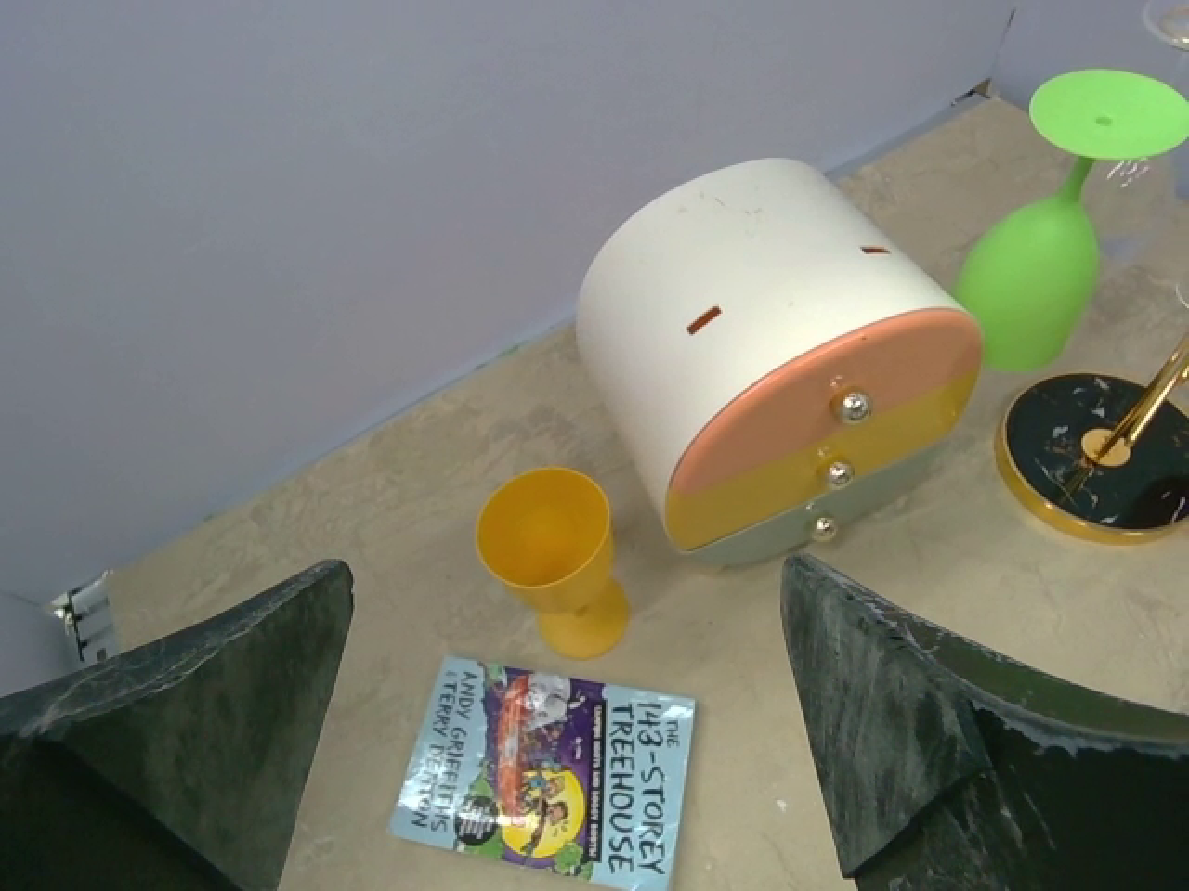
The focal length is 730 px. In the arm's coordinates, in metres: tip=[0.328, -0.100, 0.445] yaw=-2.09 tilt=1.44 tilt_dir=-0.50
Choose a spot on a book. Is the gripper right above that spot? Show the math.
Book: pixel (539, 771)
Where the gripper would land: (672, 829)
Error right in the image ≈ -0.092 m
Error up in the image ≈ 0.040 m
Image right, in the arm's axes = (cos(yaw), sin(yaw)) = (cos(-2.09), sin(-2.09)) = (-0.496, -0.868)
Image up, in the arm's axes = (-sin(yaw), cos(yaw)) = (0.868, -0.496)
Move = error right × image right + error up × image up = -0.092 × (-0.496, -0.868) + 0.040 × (0.868, -0.496) = (0.080, 0.060) m
Target = tip + move = (0.328, -0.100) + (0.080, 0.060) = (0.408, -0.040) m
Length of the move = √(0.080² + 0.060²) = 0.100 m
Lined up (within 0.02 m)? 0.100 ≥ 0.02, so no
